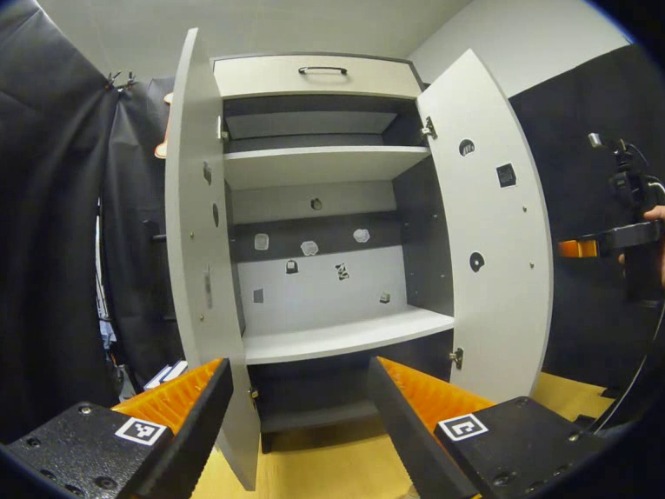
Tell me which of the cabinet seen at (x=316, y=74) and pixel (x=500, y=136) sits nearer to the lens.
pixel (x=500, y=136)
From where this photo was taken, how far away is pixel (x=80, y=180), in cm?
51.8 centimetres
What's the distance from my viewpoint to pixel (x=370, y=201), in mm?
817 millimetres
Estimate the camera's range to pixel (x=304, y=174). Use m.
0.689 metres
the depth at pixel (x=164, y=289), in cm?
72.0 centimetres
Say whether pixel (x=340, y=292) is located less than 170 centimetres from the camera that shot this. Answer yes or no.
yes
